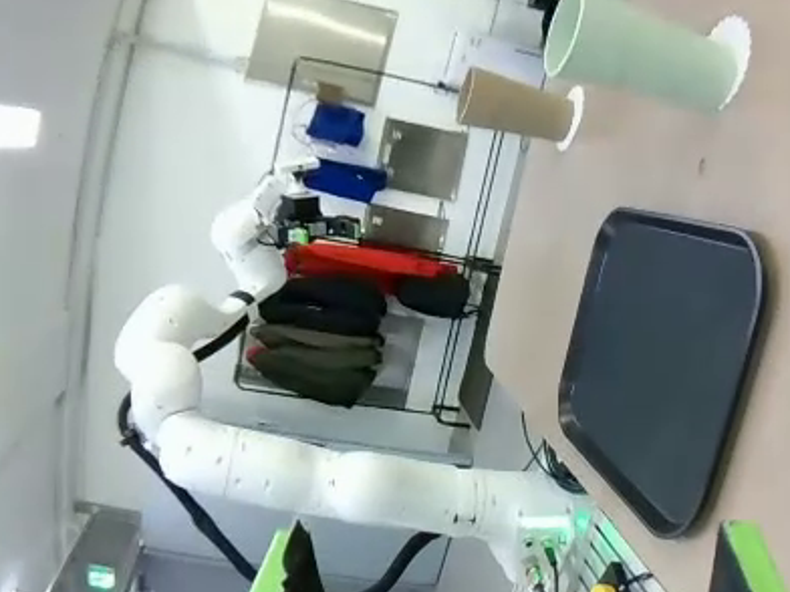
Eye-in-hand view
Q: check: width of the tan cup at (496,103) < 5in?
A: Yes
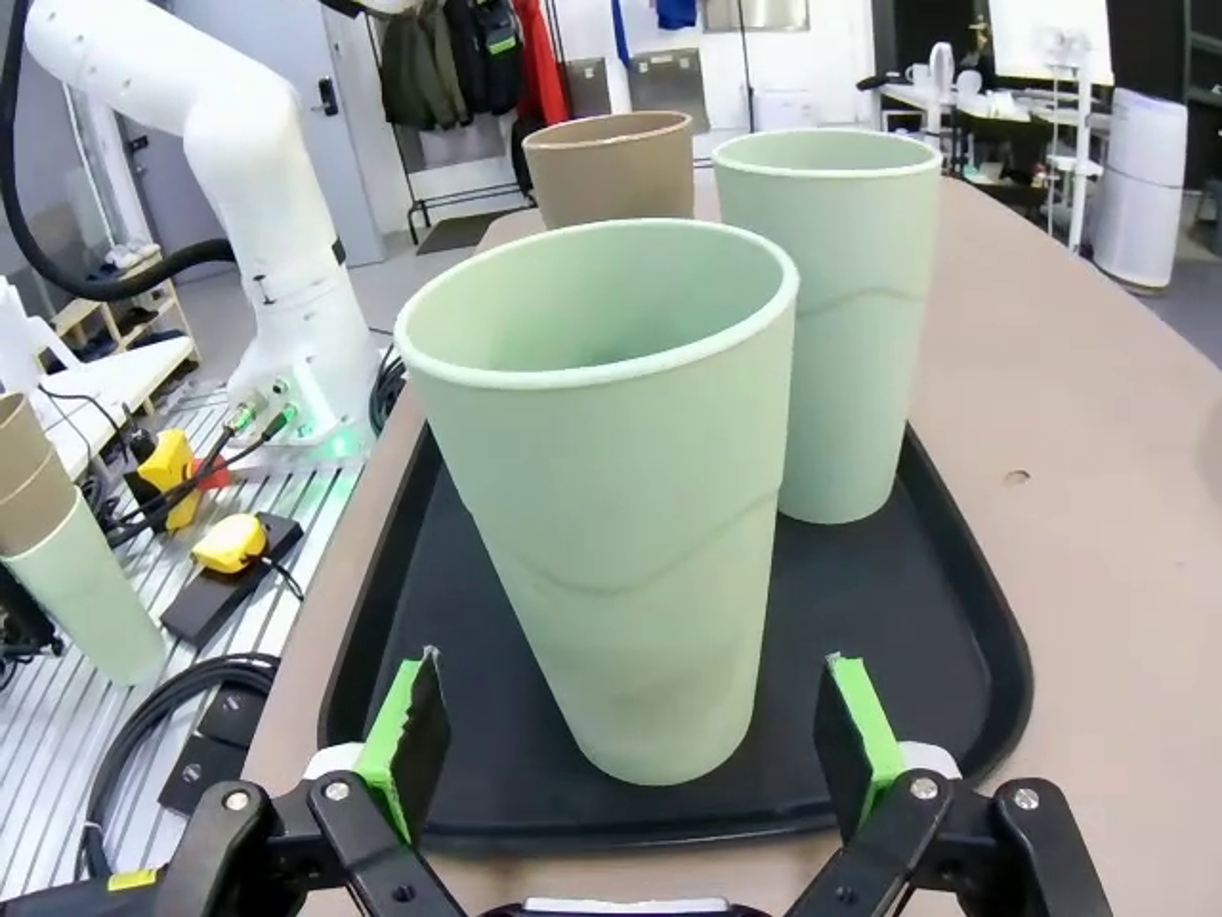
Q: check: width of the mint cup at (663,402) < 5in?
A: Yes
